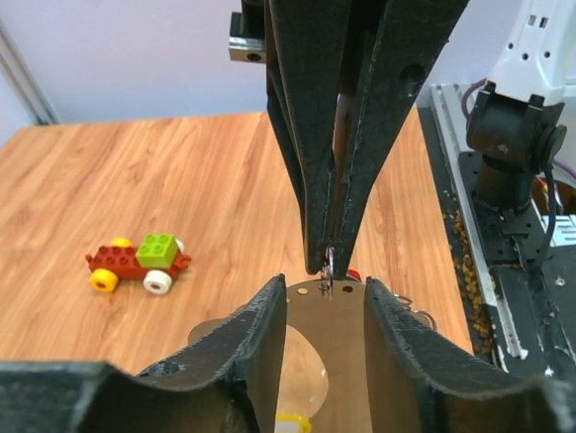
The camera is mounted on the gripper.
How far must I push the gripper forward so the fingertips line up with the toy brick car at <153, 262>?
18.1 cm ahead.
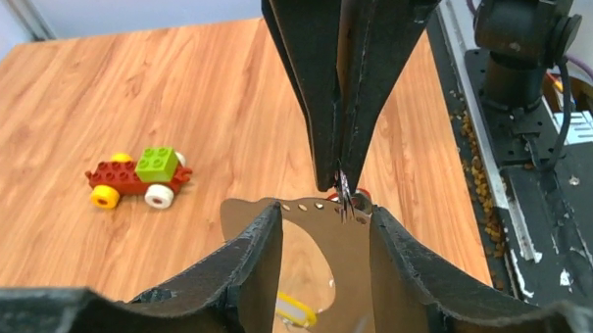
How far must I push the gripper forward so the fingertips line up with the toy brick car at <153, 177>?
18.2 cm ahead.
